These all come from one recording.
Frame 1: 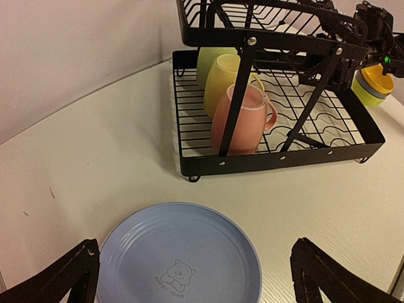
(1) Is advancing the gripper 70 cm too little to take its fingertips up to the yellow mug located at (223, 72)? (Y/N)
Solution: N.
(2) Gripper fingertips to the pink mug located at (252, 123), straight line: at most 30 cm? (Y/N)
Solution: Y.
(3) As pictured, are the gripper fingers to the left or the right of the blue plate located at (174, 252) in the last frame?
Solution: right
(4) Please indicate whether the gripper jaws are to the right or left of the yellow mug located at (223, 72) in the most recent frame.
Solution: left
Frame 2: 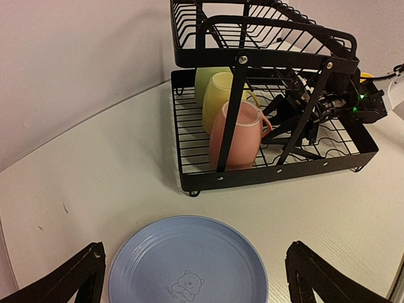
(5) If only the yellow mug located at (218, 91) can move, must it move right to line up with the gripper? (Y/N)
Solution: N.
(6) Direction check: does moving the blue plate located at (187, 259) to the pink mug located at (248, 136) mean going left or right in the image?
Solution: right
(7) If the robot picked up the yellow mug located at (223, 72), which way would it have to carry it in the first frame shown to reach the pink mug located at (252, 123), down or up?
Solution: down
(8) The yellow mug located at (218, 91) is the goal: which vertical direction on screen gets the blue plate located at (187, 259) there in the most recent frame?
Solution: up
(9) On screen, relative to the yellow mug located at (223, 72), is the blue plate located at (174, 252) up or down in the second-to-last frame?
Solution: down
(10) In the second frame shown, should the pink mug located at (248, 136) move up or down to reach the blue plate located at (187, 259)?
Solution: down
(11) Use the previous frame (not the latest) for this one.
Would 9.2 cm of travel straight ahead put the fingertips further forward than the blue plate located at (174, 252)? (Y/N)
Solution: N.
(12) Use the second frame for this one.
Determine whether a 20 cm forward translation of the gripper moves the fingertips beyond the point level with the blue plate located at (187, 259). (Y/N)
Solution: Y.
